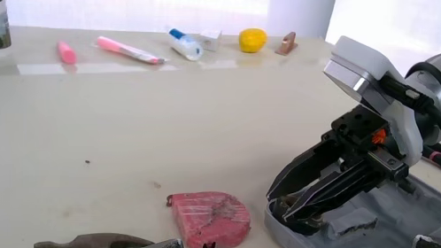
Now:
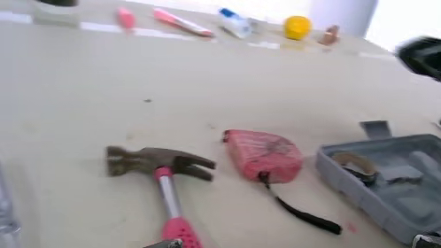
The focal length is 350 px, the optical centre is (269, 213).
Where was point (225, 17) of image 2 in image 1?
[175, 38]
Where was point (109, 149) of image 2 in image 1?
[37, 247]
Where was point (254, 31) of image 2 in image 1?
[208, 49]
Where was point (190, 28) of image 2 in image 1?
[137, 57]
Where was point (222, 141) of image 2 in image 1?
[166, 205]
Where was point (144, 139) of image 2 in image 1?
[81, 214]
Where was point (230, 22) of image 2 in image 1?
[180, 44]
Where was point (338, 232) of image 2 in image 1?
out of view
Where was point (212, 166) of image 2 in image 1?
hidden
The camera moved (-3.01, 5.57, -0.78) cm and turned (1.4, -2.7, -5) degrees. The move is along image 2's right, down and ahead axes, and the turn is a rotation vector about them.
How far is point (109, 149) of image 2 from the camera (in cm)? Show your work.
In image 1: (37, 247)
Lens distortion: small
Corrected for the turn = (37, 247) rotated by (-1.4, 2.7, 5) degrees = (57, 235)
Disparity in y = 235 − 149 = 86 px
Pixels from centre = 235 − 213 = 22 px
Depth = (focal length × move down − pixels from centre × move ahead) ÷ disparity = (350 × 5.57 − 22 × (-0.78)) ÷ 86 = (1949.5 − (-17.16)) ÷ 86 = 1966.66 ÷ 86 = 22.9 cm
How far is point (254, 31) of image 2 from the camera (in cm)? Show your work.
In image 1: (208, 49)
Lens distortion: small
Corrected for the turn = (208, 49) rotated by (-1.4, 2.7, 5) degrees = (239, 56)
Disparity in y = 56 − 31 = 25 px
Pixels from centre = 56 − 213 = -157 px
Depth = (focal length × move down − pixels from centre × move ahead) ÷ disparity = (350 × 5.57 − (-157) × (-0.78)) ÷ 25 = (1949.5 − 122.46) ÷ 25 = 1827.04 ÷ 25 = 73.1 cm
